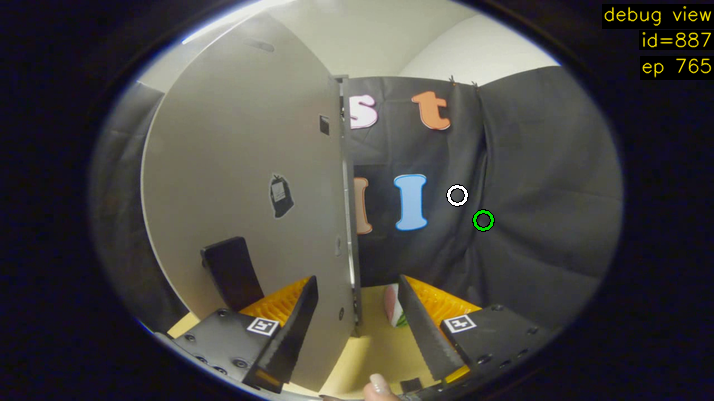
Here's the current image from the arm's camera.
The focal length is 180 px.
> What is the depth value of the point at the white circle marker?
Around 70.3 centimetres.
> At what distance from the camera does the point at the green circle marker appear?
Around 70.4 centimetres.
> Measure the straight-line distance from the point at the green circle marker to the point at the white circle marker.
Around 19.6 centimetres.
